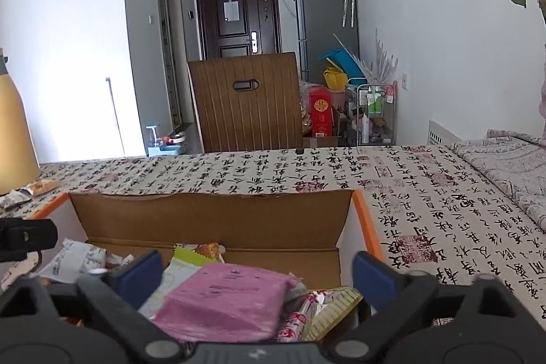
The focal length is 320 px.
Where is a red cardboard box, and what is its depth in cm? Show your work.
Position in the image: (318, 95)
Opposite edges: (318, 86), (323, 137)
Size in the image = √((323 − 318)² + (137 − 86)²) = 51 px
Actual size ≈ 29.4 cm
Distance from the camera = focal length × actual size ÷ size in the image = 320 × 29.4 ÷ 51 = 184.5 cm
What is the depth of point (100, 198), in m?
0.331
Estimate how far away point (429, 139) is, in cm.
135.1
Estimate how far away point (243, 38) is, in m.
4.351
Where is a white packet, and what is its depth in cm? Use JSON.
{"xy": [75, 259], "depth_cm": 22.7}
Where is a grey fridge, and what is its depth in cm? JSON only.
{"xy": [318, 1], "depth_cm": 255.9}
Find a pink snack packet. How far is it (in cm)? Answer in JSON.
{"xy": [225, 302], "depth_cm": 18.6}
